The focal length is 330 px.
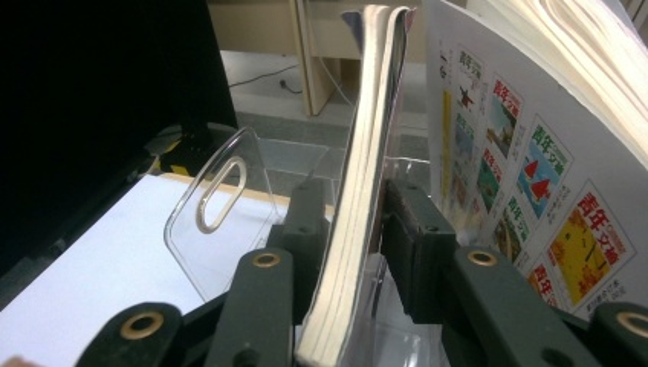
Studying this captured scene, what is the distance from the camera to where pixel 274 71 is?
217.8 centimetres

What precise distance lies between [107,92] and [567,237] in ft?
4.952

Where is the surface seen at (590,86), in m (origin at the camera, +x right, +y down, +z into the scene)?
(0.078, -0.029, 0.096)

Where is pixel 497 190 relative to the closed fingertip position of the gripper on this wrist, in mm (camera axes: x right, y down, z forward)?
(73, -4, 43)

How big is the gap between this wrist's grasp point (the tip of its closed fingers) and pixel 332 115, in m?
1.673

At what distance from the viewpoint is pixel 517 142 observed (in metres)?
0.131

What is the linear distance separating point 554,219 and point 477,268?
6.3 cm

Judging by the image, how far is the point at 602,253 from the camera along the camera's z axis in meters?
0.086

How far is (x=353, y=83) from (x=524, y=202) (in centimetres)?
184.9

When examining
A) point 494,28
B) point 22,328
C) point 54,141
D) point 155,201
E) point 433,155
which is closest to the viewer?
point 494,28

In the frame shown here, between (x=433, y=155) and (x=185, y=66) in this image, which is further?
(x=185, y=66)

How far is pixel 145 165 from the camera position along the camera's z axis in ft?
4.955

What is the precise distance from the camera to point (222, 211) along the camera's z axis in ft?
1.002

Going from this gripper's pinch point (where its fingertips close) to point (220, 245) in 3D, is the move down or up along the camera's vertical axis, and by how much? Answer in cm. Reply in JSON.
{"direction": "down", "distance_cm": 5.1}

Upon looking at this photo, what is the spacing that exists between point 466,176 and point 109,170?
4.932 feet

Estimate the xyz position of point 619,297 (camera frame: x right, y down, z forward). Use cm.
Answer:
(7.1, 2.7, 7.9)

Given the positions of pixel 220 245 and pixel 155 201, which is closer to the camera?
pixel 220 245

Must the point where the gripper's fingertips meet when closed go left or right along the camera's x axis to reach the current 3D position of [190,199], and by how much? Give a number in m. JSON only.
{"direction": "left", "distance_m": 0.114}

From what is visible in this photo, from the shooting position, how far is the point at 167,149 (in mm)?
1590

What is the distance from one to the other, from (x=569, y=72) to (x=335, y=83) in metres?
1.804

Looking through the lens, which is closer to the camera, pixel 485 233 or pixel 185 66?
pixel 485 233

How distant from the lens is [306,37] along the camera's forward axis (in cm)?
148.2

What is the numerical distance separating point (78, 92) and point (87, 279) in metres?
1.061

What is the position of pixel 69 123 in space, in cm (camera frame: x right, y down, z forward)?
(-88.9, -21.4, 115.3)

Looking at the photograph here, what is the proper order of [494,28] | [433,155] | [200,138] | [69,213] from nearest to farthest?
[494,28] → [433,155] → [69,213] → [200,138]

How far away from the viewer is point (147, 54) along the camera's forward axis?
52.21 inches

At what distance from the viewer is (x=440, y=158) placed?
0.778ft
